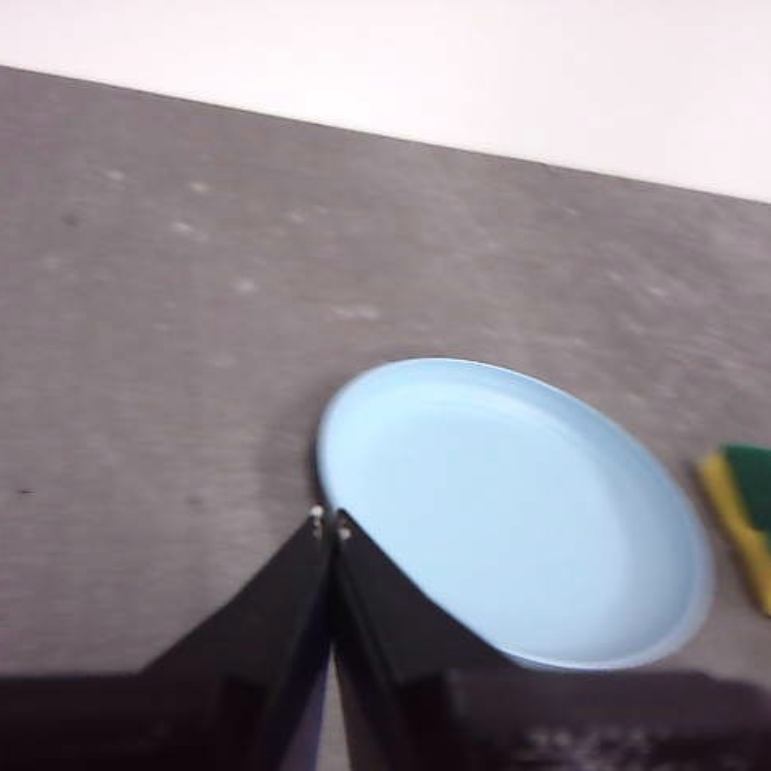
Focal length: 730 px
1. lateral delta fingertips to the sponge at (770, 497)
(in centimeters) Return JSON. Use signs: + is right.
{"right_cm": 25.1}
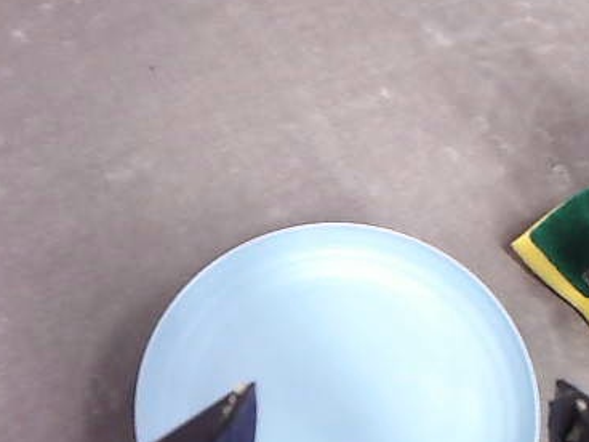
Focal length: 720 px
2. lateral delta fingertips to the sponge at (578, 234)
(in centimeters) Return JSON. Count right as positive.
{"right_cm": 10.5}
